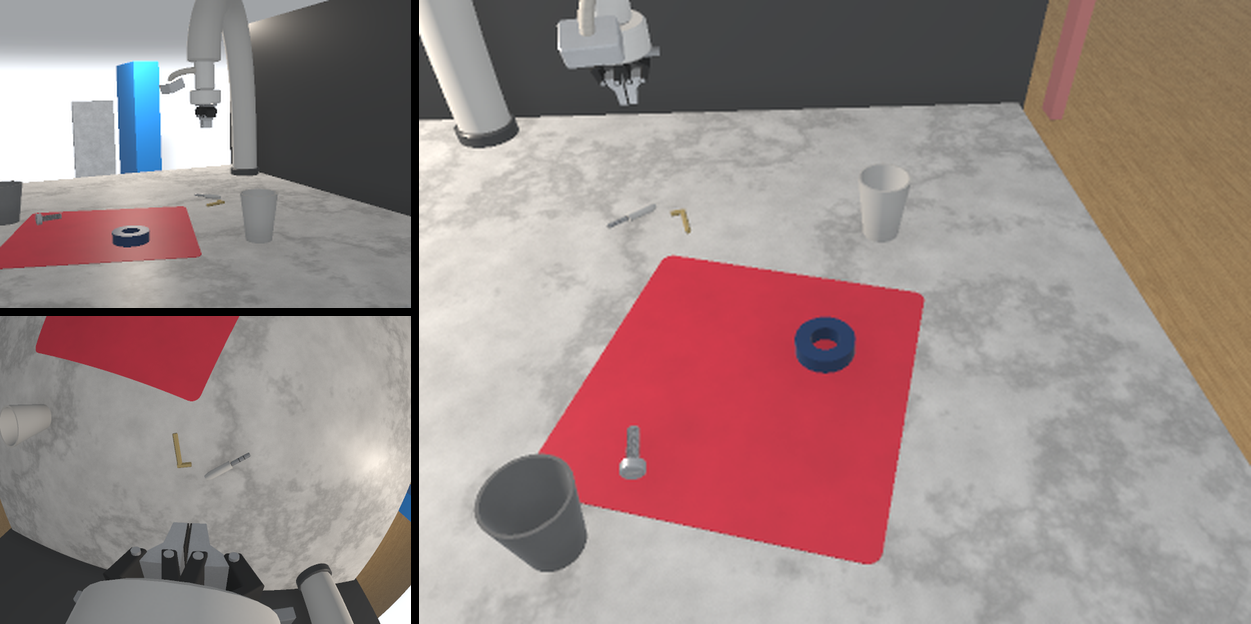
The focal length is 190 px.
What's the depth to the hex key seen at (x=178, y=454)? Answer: Roughly 10.5 in
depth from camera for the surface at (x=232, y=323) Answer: Roughly 8.0 in
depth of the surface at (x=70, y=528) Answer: Roughly 13.6 in
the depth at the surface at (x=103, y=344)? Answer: Roughly 8.4 in
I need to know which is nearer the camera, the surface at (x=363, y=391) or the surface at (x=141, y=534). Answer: The surface at (x=363, y=391)
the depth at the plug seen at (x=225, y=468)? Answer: Roughly 10.5 in
